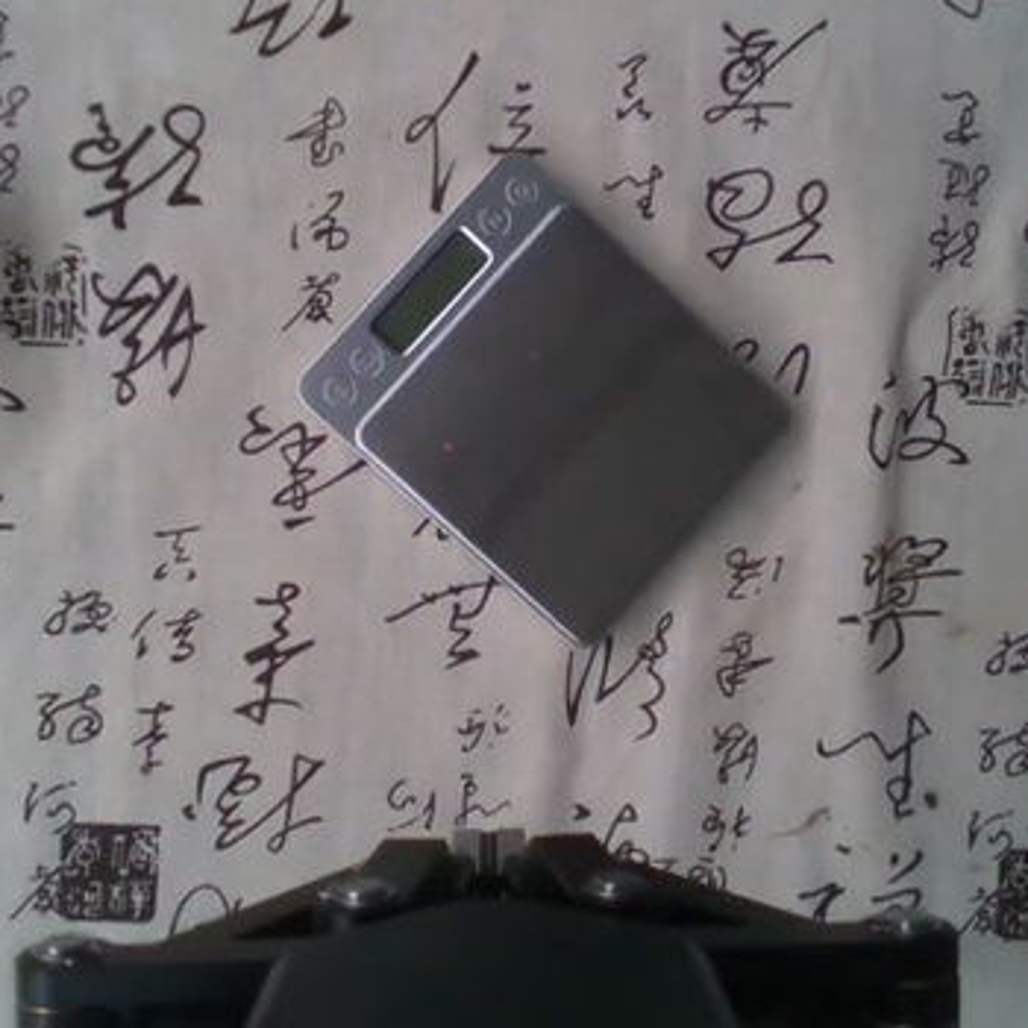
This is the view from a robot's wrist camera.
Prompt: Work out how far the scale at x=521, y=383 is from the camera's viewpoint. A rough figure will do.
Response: 0.41 m

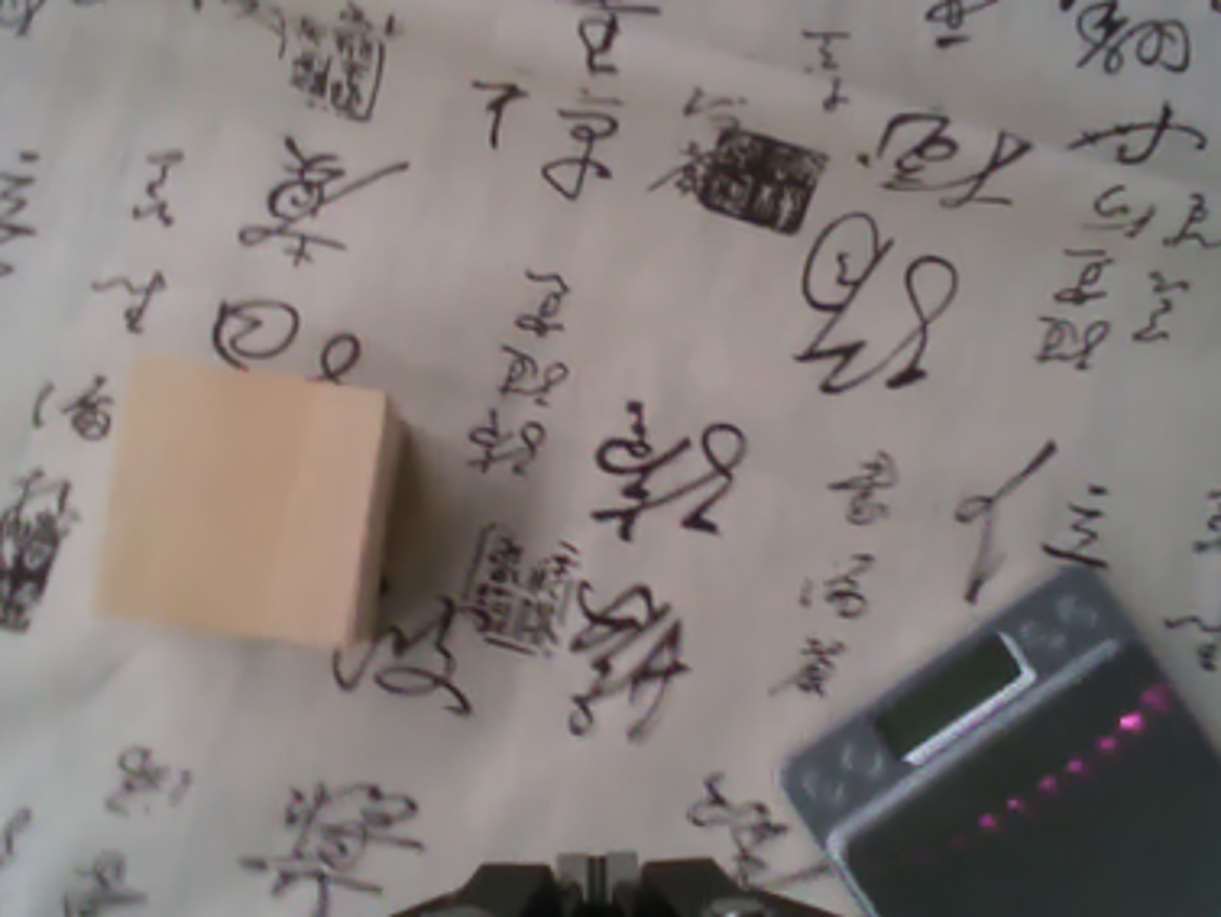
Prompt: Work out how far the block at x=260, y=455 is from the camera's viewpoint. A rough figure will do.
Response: 0.34 m

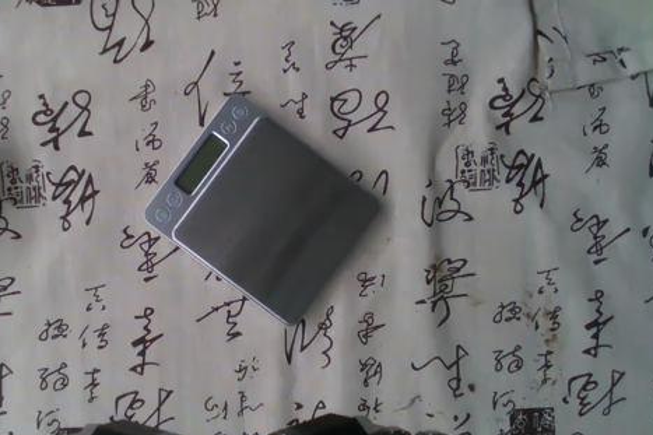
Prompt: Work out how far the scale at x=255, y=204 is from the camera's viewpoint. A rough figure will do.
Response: 0.41 m

